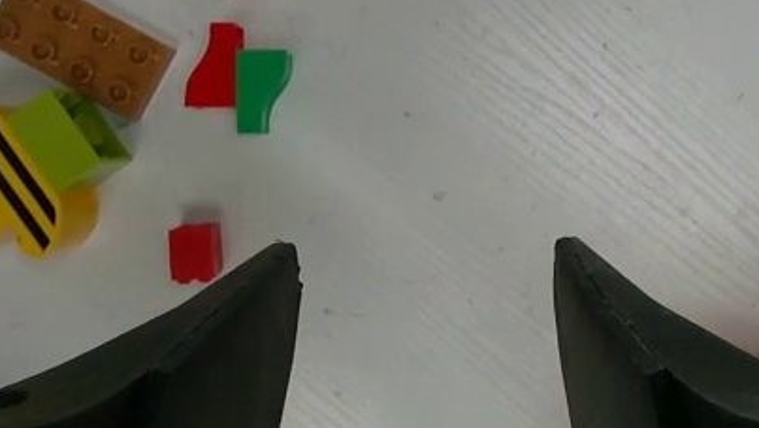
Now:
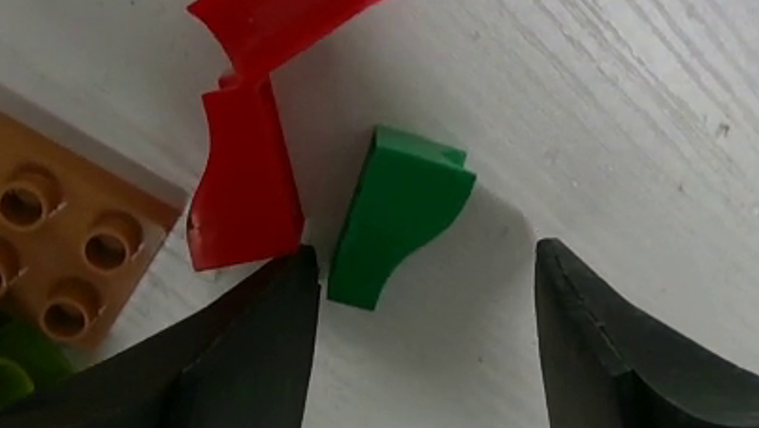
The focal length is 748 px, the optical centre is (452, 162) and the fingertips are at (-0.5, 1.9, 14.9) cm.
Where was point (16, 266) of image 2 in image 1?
[95, 67]
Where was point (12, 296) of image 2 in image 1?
[93, 81]
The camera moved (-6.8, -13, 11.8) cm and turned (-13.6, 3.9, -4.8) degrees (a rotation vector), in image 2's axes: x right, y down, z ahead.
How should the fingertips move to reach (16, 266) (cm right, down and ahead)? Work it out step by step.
Same point in image 1: (95, 67)
Lens distortion: small
Without the rotation = (95, 67) rotated by (13.6, -3.9, 4.8) degrees = (21, -166)
Shift in y = -166 - 266 = -432 px
Pixels from centre = -166 - 162 = -328 px
Depth = (focal length · move down - pixels from centre · move ahead) / shift = (748 · (-13) - (-328) · 11.8) / (-432) = (-9724 - (-3870.4)) / (-432) = -5853.6 / (-432) = 13.6 cm
Right of the camera = (x - centre x) · depth / focal length = (16 - 452) · 13.6 / 748 = -7.9 cm
Down from the camera = (y - centre y) · depth / focal length = (266 - 162) · 13.6 / 748 = 1.9 cm
From the fingertips = (right, down, depth) - fingertips = (-7.9, 1.9, 13.6) - (-0.5, 1.9, 14.9) = (-7.4, 0.0, -1.3) cm
Would the fingertips close on that exact spot? no
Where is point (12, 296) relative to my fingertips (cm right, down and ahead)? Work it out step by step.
Same point in image 1: (93, 81)
Lens distortion: small
Without the rotation = (93, 81) rotated by (13.6, -3.9, 4.8) degrees = (20, -150)
Shift in y = -150 - 296 = -446 px
Pixels from centre = -150 - 162 = -312 px
Depth = (focal length · move down - pixels from centre · move ahead) / shift = (748 · (-13) - (-312) · 11.8) / (-446) = (-9724 - (-3681.6)) / (-446) = -6042.4 / (-446) = 13.5 cm
Right of the camera = (x - centre x) · depth / focal length = (12 - 452) · 13.5 / 748 = -7.9 cm
Down from the camera = (y - centre y) · depth / focal length = (296 - 162) · 13.5 / 748 = 2.4 cm
From the fingertips = (right, down, depth) - fingertips = (-7.9, 2.4, 13.5) - (-0.5, 1.9, 14.9) = (-7.4, 0.5, -1.4) cm
Would the fingertips close on that exact spot? no
